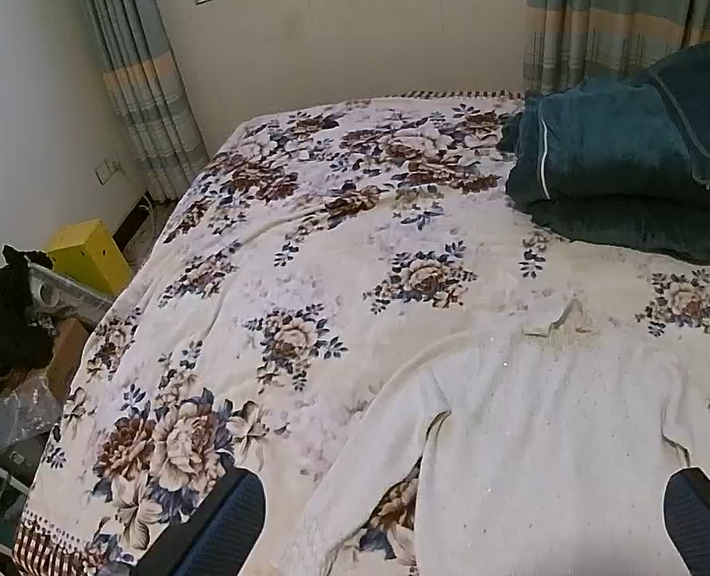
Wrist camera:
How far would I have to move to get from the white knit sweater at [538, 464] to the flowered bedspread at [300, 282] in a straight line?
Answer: 55.7 cm
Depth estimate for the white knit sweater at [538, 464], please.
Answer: 59.4 cm
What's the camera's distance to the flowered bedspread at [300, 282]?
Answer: 95.1 cm
